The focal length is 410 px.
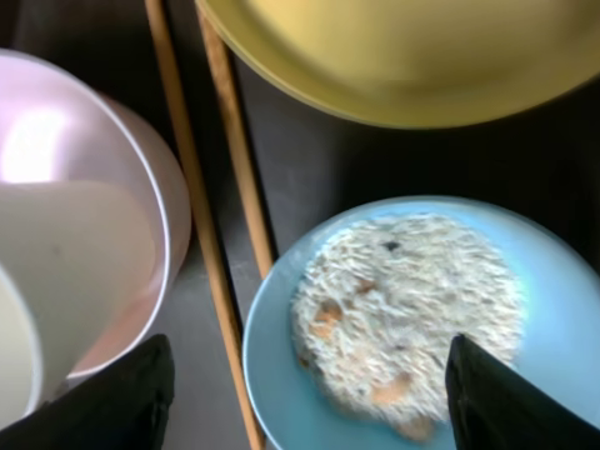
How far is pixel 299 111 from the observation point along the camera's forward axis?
0.541 feet

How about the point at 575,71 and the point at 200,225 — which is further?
the point at 200,225

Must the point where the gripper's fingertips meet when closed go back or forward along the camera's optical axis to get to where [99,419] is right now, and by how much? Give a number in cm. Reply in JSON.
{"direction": "back", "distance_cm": 2.4}

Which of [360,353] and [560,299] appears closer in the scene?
[560,299]

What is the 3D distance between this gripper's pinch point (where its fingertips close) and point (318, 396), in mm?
93

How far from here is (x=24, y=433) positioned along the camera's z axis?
0.06 meters

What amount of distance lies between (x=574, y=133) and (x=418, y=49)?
67 millimetres

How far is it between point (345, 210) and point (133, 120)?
0.09m

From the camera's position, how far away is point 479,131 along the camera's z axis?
0.16 metres

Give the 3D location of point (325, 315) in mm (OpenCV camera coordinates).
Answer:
(11, 38, 172)

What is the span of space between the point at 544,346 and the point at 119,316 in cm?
16.5

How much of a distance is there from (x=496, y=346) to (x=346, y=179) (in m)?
0.09

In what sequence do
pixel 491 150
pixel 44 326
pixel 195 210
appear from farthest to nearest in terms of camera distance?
pixel 195 210 > pixel 491 150 > pixel 44 326

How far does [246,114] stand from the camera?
0.17 m

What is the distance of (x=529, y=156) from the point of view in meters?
0.15

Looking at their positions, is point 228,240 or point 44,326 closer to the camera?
point 44,326

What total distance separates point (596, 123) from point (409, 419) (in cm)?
14.0

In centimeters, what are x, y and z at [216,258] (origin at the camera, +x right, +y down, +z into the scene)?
(-3.7, 1.5, 18.4)

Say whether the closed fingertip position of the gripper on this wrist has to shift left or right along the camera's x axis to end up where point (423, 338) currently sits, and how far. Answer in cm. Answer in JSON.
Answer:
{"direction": "right", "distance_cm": 5.0}

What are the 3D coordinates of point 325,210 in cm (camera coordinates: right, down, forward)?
(1.1, -0.6, 17.3)

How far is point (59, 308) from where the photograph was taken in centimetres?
11.3

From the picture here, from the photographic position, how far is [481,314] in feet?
0.54

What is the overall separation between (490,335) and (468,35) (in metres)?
0.12

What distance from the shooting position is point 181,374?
20.4 centimetres

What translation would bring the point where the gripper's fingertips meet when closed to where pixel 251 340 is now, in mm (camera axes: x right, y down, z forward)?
(-19, 9, 57)

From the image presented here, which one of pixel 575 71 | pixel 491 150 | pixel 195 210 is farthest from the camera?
pixel 195 210

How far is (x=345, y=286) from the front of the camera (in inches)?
6.65
